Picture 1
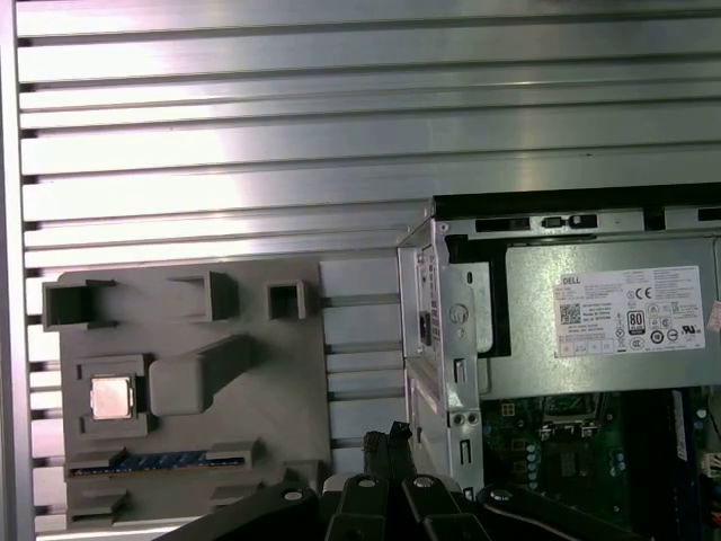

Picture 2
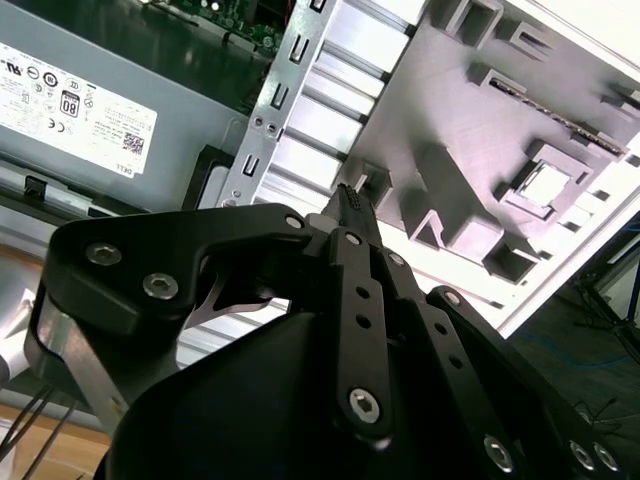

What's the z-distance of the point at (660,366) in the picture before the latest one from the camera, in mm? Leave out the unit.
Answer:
226
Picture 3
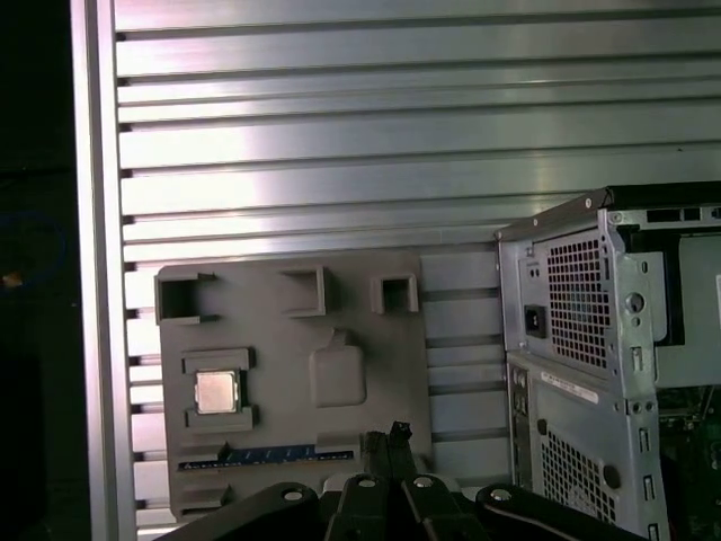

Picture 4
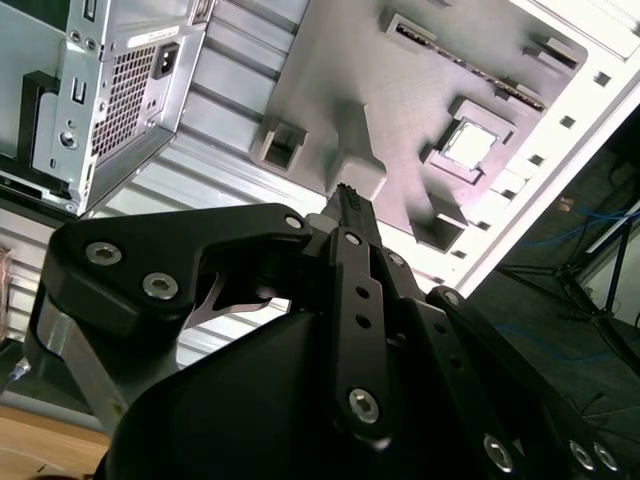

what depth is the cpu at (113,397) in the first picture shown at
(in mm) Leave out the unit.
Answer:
356
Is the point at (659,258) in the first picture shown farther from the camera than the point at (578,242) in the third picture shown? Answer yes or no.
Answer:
no
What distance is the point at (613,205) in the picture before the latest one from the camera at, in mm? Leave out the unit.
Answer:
214
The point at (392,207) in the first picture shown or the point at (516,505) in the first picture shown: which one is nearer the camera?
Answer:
point at (516,505) in the first picture shown
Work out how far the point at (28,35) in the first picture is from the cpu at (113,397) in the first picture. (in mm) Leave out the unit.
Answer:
322
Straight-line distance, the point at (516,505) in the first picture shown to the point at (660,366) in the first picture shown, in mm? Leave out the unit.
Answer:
173
